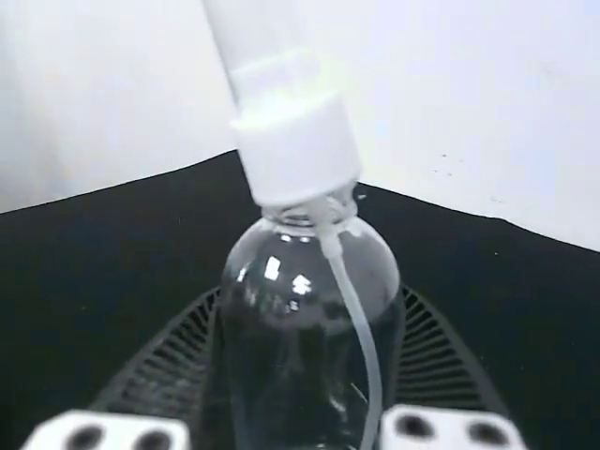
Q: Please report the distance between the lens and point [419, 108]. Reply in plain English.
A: 34.7 centimetres, roughly.
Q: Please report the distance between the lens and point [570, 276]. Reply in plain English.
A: 25.0 centimetres, roughly.
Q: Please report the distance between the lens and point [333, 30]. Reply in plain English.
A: 36.6 centimetres, roughly.
